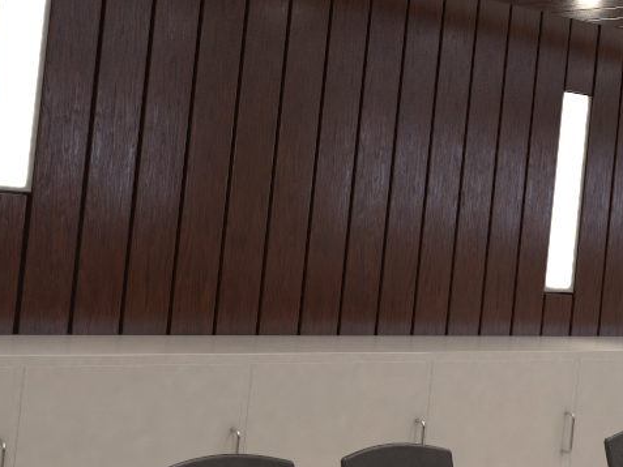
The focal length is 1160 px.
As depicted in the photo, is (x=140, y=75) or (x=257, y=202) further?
(x=257, y=202)

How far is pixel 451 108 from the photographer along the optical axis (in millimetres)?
5621

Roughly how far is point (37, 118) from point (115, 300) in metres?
0.81

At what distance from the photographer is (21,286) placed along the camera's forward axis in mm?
4491

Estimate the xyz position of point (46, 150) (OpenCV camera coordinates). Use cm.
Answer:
(-103, -32, 447)

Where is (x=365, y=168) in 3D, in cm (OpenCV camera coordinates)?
(25, -30, 536)

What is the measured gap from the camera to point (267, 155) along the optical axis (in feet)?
16.5

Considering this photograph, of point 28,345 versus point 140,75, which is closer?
point 28,345

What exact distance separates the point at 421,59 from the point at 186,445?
7.10 ft

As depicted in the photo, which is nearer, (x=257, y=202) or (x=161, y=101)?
(x=161, y=101)

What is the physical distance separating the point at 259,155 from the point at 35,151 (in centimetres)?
101

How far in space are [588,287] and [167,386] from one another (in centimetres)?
279

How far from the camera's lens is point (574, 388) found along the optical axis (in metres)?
5.70

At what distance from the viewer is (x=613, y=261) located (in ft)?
21.0

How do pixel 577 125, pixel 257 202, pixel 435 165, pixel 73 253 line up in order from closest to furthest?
1. pixel 73 253
2. pixel 257 202
3. pixel 435 165
4. pixel 577 125

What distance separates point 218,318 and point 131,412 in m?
0.77

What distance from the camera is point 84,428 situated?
4.23m

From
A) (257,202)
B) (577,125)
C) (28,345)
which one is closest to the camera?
(28,345)

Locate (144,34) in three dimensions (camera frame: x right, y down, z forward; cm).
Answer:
(-68, -81, 465)

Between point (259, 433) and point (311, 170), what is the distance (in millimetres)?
1212

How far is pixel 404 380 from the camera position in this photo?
507 centimetres

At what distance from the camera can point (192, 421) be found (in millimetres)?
4490

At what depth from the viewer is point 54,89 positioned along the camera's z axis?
4457 millimetres
